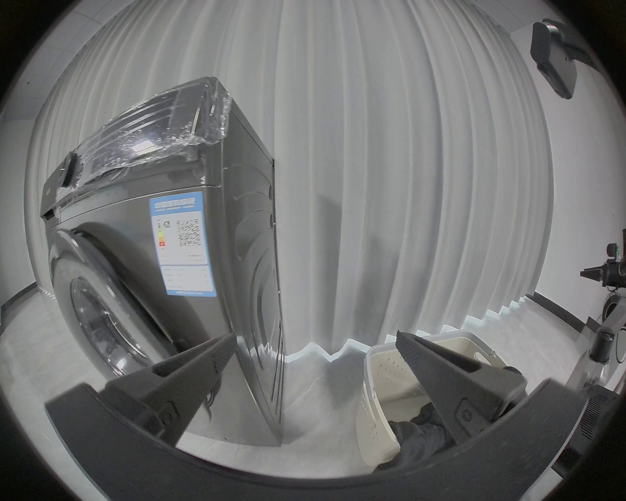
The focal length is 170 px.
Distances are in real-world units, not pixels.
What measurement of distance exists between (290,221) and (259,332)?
1.234ft

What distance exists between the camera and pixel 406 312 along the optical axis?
721mm

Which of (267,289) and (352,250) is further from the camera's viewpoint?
(352,250)

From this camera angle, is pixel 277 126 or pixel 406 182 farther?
pixel 406 182

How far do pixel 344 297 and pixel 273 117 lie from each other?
0.706 m

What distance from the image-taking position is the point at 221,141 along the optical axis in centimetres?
14.5

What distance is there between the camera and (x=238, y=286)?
0.210m

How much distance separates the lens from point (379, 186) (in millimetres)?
583

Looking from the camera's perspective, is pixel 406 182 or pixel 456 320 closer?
pixel 406 182

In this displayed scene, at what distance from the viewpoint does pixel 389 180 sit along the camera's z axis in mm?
557

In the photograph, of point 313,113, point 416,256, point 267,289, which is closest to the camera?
point 267,289

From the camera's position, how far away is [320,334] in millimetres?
761

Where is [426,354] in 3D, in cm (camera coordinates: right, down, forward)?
(5.6, 5.1, 6.5)

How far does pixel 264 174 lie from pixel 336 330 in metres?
0.672

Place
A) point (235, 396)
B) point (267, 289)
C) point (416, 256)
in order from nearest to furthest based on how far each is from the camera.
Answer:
point (235, 396)
point (267, 289)
point (416, 256)

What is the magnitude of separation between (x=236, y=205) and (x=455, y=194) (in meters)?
0.864

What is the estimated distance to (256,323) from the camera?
286 millimetres

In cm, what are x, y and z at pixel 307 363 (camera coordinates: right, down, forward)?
(-2.4, 53.2, 71.1)

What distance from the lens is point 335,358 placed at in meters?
0.737

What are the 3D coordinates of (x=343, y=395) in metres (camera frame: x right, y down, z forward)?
(0.121, 0.577, 0.540)

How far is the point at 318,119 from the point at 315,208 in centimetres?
33.2

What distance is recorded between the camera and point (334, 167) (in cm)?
53.0

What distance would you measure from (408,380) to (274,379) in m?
0.442
